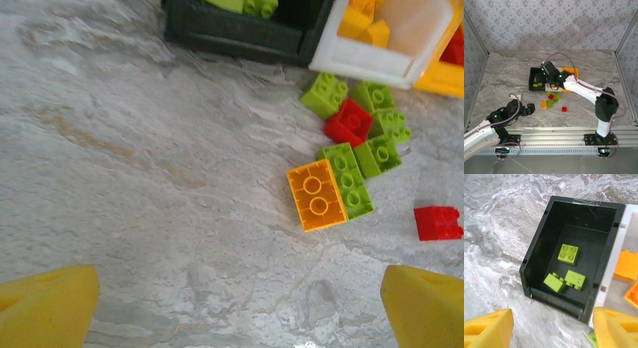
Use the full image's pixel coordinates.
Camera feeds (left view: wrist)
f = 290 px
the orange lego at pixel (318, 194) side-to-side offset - 6 cm right
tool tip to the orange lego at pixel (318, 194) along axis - 12 cm
